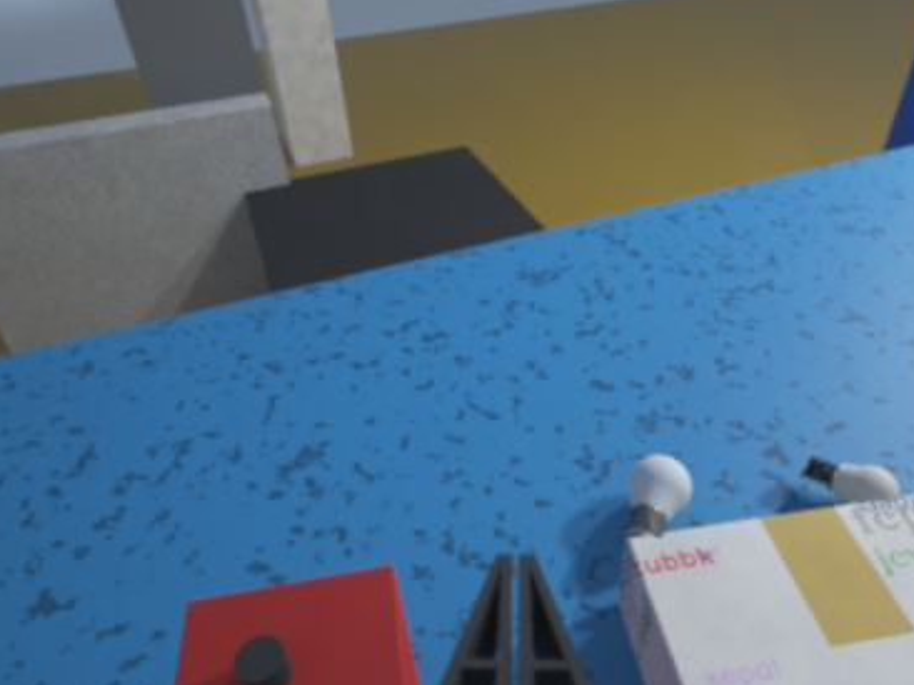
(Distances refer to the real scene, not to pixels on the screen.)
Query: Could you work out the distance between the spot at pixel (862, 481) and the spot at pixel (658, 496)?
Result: ~3.1 inches
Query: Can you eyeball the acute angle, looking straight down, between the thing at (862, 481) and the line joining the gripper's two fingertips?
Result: ~34°
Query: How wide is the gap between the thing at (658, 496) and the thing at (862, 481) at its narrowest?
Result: ~1.8 inches
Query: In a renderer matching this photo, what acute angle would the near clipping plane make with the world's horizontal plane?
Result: ~53°
